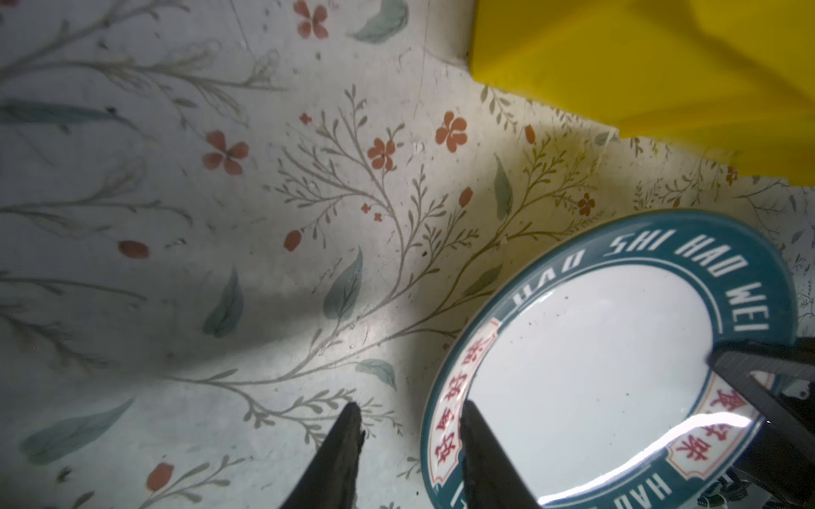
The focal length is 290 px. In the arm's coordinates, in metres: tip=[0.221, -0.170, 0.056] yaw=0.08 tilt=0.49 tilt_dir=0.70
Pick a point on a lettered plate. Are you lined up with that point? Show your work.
Lettered plate: pixel (618, 425)
Going straight down, the gripper lands at: (365, 350)
Error right in the picture ≈ 0.150 m
Error up in the picture ≈ -0.062 m
Picture right, in the arm's axes = (cos(yaw), sin(yaw)) = (cos(0.08), sin(0.08)) = (0.997, 0.080)
Picture up, in the arm's axes = (-sin(yaw), cos(yaw)) = (-0.080, 0.997)
Move = error right × picture right + error up × picture up = 0.150 × (0.997, 0.080) + (-0.062) × (-0.080, 0.997) = (0.155, -0.050) m
Target = tip + move = (0.221, -0.170) + (0.155, -0.050) = (0.376, -0.220) m
Distance to move = √(0.155² + (-0.050)²) = 0.163 m
Lined up (within 0.02 m)? 0.163 ≥ 0.02, so no
